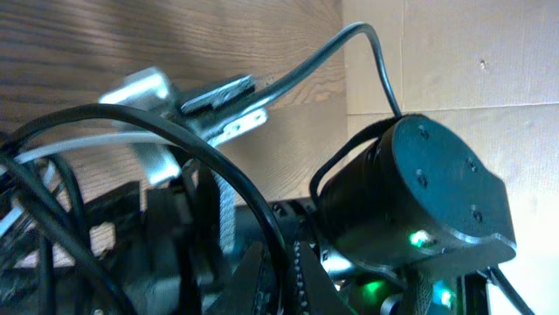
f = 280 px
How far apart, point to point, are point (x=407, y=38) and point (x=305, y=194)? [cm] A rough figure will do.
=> 55 cm
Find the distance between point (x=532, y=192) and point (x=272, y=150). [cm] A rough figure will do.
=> 74 cm
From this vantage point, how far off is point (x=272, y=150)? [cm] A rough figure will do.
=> 50 cm
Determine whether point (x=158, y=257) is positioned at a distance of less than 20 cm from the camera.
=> Yes
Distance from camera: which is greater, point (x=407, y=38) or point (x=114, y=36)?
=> Point (x=407, y=38)
